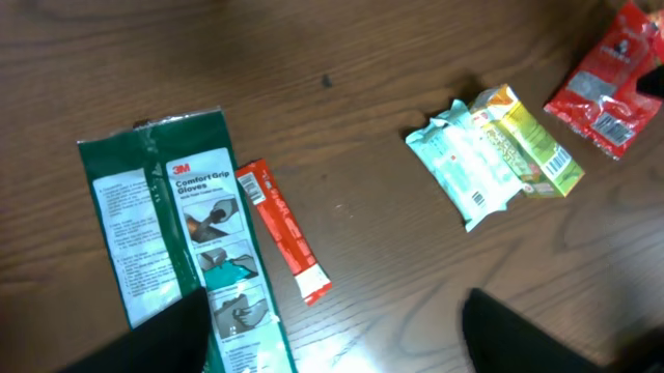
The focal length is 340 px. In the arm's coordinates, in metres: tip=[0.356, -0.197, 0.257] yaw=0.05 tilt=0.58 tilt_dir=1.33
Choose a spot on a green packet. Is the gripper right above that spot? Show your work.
Green packet: pixel (160, 169)
Going straight down, the gripper lands at: (286, 243)
Offset right in the image ≈ -0.124 m
Offset up in the image ≈ 0.071 m
Image right, in the arm's axes = (cos(yaw), sin(yaw)) = (cos(0.05), sin(0.05)) = (0.999, 0.050)
Image up, in the arm's axes = (-sin(yaw), cos(yaw)) = (-0.050, 0.999)
Move = offset right × image right + offset up × image up = -0.124 × (0.999, 0.050) + 0.071 × (-0.050, 0.999) = (-0.127, 0.065) m
Target = tip + move = (0.356, -0.197) + (-0.127, 0.065) = (0.229, -0.132) m
Length of the move = √((-0.127)² + 0.065²) = 0.143 m
Lined up (within 0.02 m)? 0.143 ≥ 0.02, so no
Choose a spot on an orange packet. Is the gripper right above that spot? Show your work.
Orange packet: pixel (254, 176)
Going straight down, the gripper lands at: (286, 243)
Offset right in the image ≈ -0.033 m
Offset up in the image ≈ 0.067 m
Image right, in the arm's axes = (cos(yaw), sin(yaw)) = (cos(0.05), sin(0.05)) = (0.999, 0.050)
Image up, in the arm's axes = (-sin(yaw), cos(yaw)) = (-0.050, 0.999)
Move = offset right × image right + offset up × image up = -0.033 × (0.999, 0.050) + 0.067 × (-0.050, 0.999) = (-0.036, 0.065) m
Target = tip + move = (0.356, -0.197) + (-0.036, 0.065) = (0.320, -0.132) m
Length of the move = √((-0.036)² + 0.065²) = 0.074 m
Lined up (within 0.02 m)? 0.074 ≥ 0.02, so no
